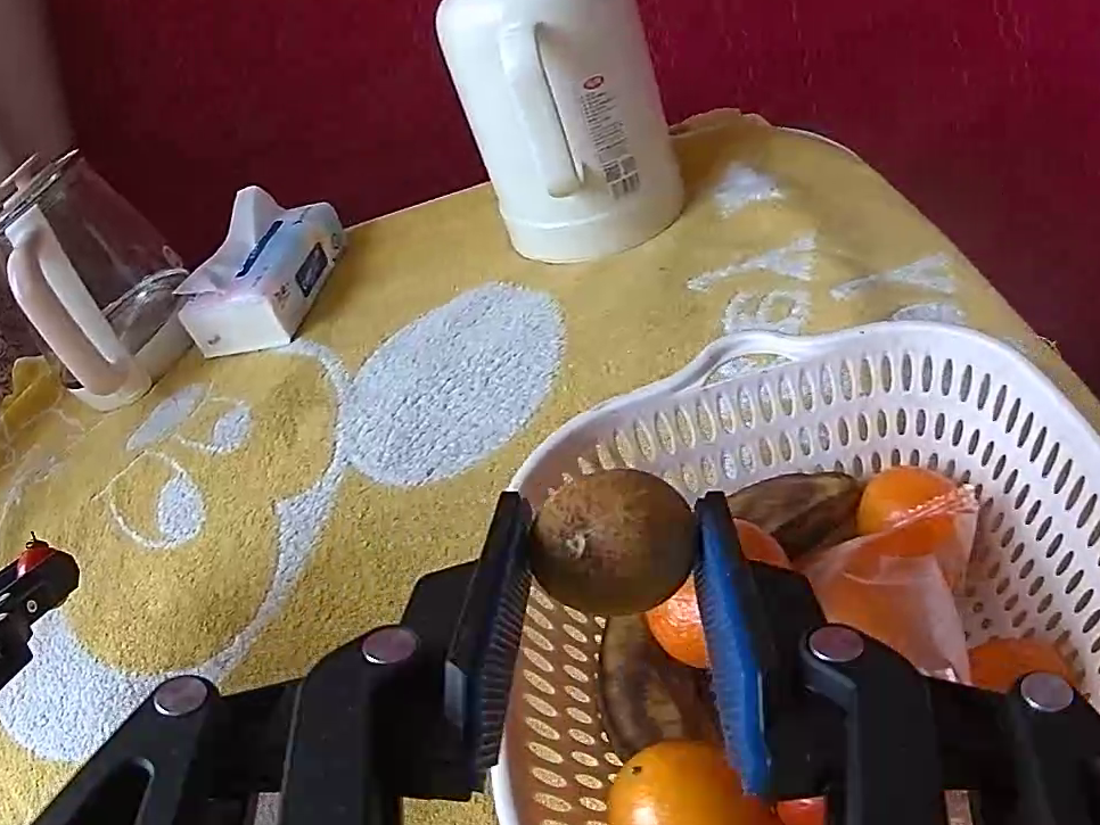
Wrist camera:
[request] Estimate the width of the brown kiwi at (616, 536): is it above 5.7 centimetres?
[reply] no
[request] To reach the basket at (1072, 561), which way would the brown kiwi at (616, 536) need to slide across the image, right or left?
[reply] right
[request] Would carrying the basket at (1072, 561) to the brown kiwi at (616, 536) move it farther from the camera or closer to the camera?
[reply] closer
